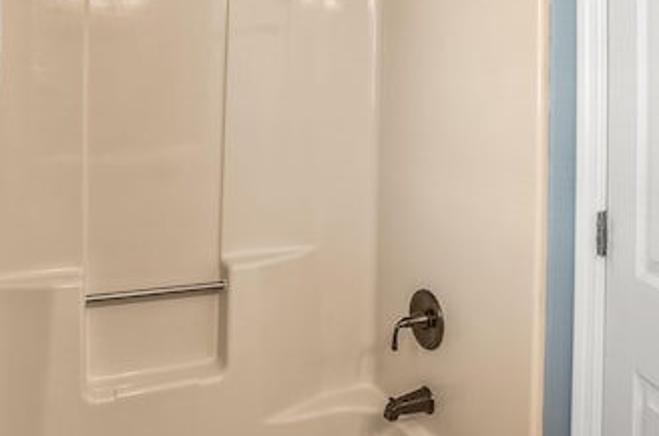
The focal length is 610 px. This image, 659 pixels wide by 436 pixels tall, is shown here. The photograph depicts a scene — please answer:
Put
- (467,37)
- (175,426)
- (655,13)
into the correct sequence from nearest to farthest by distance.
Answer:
(655,13) → (467,37) → (175,426)

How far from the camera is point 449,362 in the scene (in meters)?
1.74

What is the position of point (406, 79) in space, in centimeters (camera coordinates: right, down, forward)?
(24, -43, 185)

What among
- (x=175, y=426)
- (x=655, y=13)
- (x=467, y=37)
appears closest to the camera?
(x=655, y=13)

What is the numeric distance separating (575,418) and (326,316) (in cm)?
86

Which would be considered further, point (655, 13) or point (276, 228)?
point (276, 228)

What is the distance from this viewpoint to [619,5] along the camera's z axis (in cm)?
116

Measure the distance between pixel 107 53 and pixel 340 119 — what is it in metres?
0.73

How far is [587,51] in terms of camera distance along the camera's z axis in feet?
4.05

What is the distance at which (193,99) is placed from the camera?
1.80m

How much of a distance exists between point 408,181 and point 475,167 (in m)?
0.33

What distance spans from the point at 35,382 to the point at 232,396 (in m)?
0.53

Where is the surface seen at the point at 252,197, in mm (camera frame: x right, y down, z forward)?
(-235, -67, 1896)

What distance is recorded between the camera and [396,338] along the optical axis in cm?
189

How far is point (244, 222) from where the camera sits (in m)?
1.90

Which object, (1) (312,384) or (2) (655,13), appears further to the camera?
(1) (312,384)

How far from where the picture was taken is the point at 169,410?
1846 mm

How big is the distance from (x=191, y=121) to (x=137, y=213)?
0.31 m

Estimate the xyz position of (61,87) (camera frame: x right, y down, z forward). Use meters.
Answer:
(-0.72, -0.35, 1.65)

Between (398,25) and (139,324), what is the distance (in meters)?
1.19

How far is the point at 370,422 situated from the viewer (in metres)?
2.01

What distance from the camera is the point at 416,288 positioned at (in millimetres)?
1874

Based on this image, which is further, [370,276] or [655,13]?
[370,276]
